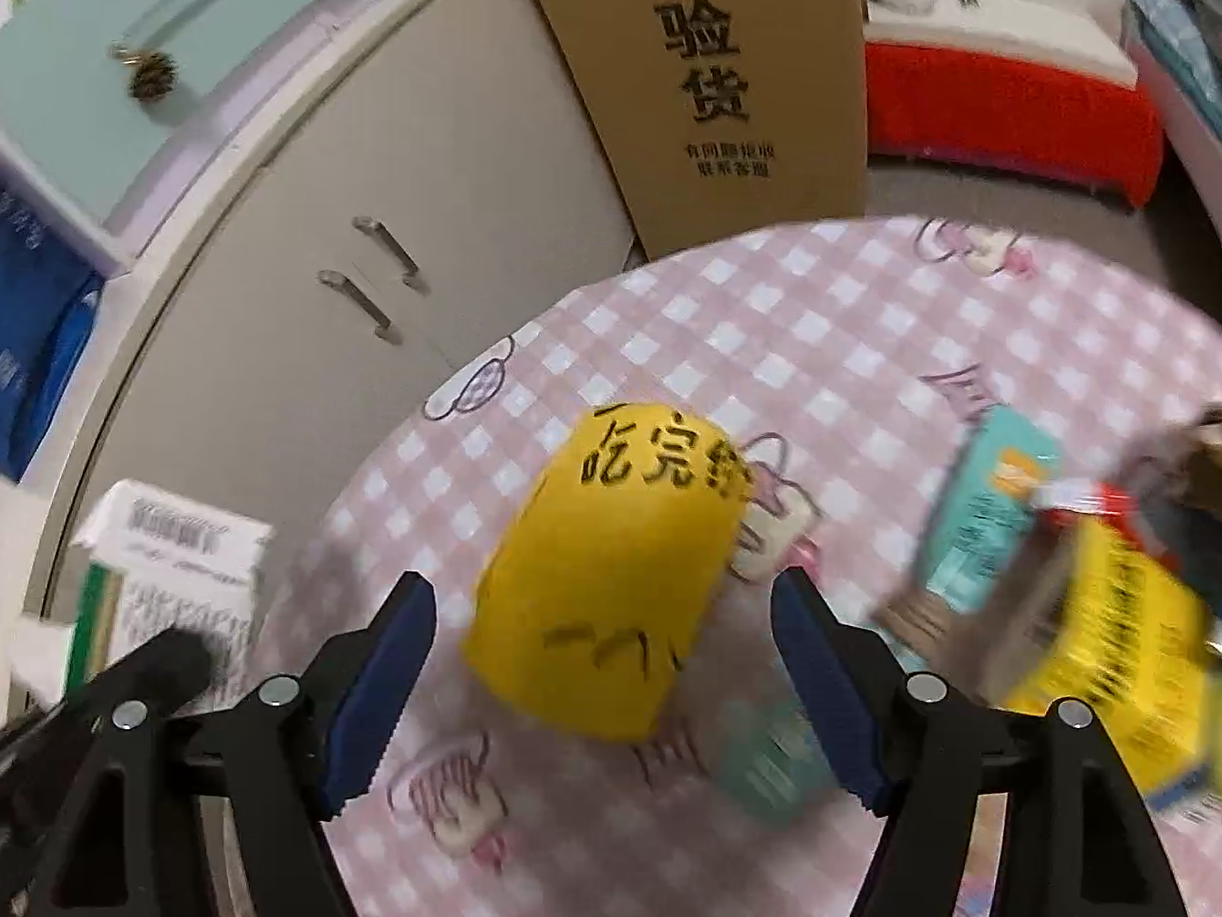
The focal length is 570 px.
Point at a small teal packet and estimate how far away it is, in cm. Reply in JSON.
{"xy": [770, 759], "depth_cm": 14.2}
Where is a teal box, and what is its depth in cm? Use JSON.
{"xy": [982, 507], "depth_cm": 13.7}
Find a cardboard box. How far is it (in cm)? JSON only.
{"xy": [710, 52], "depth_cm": 65.8}
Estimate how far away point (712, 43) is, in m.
0.642
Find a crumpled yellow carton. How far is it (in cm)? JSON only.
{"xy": [609, 571], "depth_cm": 13.6}
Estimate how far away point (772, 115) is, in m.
0.734
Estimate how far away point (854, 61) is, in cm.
60.8
